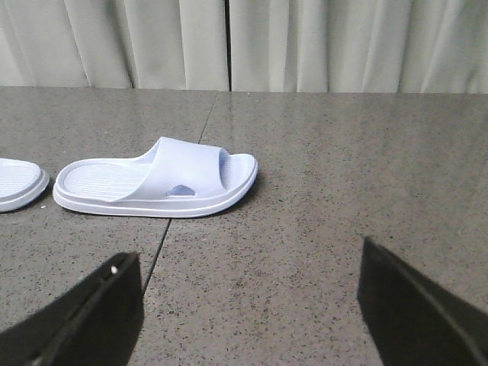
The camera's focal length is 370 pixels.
Prompt: The slipper at [180, 179] left of the gripper? Write 1 for yes and 0 for no.
Response: 1

